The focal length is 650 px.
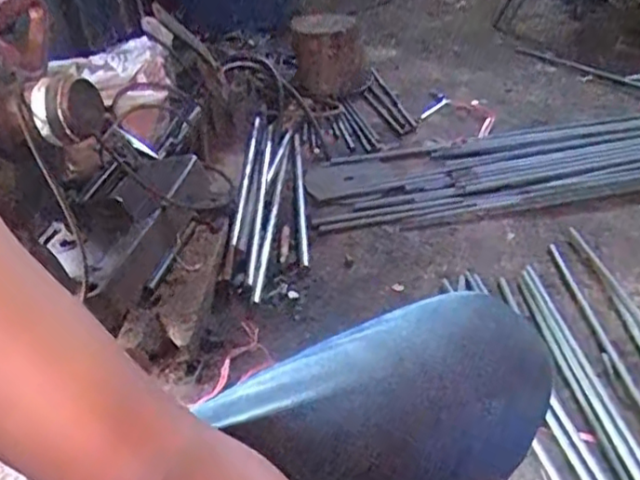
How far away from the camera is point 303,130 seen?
5.817 feet

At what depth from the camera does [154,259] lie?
3.941 ft

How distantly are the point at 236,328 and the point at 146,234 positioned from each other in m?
0.26

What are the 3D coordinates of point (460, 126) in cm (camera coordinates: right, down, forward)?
(41.0, -33.1, 189.0)

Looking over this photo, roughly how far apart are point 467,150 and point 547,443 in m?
0.86

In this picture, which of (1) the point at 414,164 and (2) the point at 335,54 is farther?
(2) the point at 335,54

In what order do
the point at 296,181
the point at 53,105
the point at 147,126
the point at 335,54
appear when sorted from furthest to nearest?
the point at 335,54 > the point at 147,126 > the point at 296,181 > the point at 53,105

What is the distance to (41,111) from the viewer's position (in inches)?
40.62

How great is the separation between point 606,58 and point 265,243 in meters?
1.34

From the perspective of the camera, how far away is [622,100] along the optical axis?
1.61 m

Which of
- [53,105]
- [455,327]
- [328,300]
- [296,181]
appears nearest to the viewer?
[455,327]

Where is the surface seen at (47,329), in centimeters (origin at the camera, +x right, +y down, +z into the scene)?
(-12.3, 4.1, 29.6)

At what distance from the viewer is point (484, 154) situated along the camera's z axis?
1.51m

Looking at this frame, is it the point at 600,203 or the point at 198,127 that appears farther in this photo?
the point at 198,127

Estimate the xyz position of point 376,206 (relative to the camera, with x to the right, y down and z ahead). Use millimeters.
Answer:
(124, -75, 1426)

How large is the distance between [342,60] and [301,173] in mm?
775

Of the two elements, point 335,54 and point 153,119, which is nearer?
point 153,119

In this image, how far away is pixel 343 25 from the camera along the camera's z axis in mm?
2288

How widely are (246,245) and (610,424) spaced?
2.479 ft

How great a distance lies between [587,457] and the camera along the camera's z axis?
0.85 metres

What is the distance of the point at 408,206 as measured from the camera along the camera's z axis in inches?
55.01

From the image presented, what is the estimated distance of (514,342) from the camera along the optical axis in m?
0.41

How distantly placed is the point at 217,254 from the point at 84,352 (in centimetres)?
95.5
